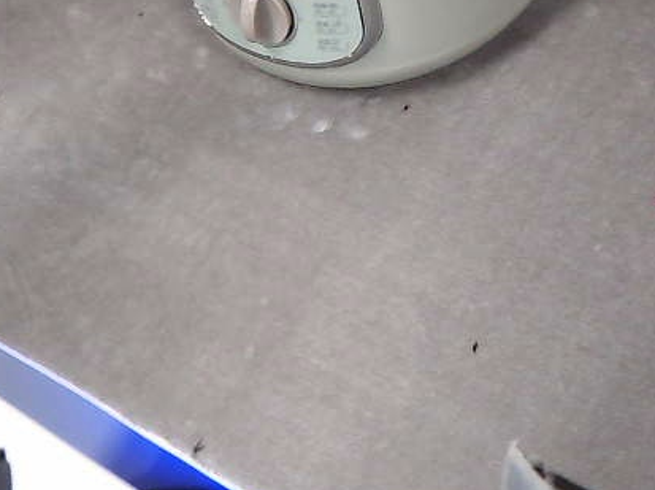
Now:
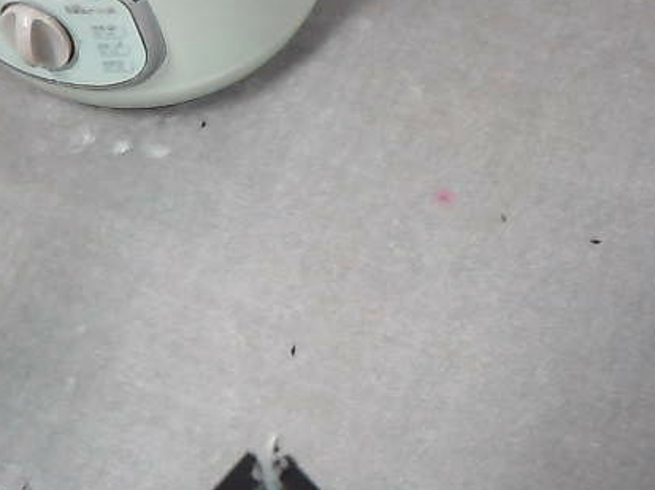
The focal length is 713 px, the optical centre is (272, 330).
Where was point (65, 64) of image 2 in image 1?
[282, 40]
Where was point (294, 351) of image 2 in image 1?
[475, 348]
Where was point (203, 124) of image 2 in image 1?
[406, 107]
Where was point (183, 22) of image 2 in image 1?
[404, 3]
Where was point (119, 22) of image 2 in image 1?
[342, 1]
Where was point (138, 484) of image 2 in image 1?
[304, 458]
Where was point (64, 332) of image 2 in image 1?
[248, 301]
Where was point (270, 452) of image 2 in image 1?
[440, 447]
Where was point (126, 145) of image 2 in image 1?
[325, 124]
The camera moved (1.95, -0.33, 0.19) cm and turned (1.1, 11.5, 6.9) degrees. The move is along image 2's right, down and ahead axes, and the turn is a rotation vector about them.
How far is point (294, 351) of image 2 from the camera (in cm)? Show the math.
Match in image 1: (475, 348)
Lens distortion: small
Corrected for the turn = (475, 348) rotated by (-1.1, -11.5, -6.9) degrees = (329, 346)
Parallax in x = 329 - 294 = 35 px
Pixels from centre = 329 - 272 = 57 px
Depth = (focal length * move right - pixels from centre * move ahead) / parallax = (713 * 1.95 - 57 * 0.19) / 35 = (1390.35 - 10.83) / 35 = 1379.52 / 35 = 39.4 cm
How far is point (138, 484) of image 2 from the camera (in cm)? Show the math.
Match in image 1: (304, 458)
Lens distortion: small
Corrected for the turn = (304, 458) rotated by (-1.1, -11.5, -6.9) degrees = (176, 477)
Parallax in x = 176 - 138 = 38 px
Pixels from centre = 176 - 272 = -96 px
Depth = (focal length * move right - pixels from centre * move ahead) / parallax = (713 * 1.95 - (-96) * 0.19) / 38 = (1390.35 - (-18.24)) / 38 = 1408.59 / 38 = 37.1 cm
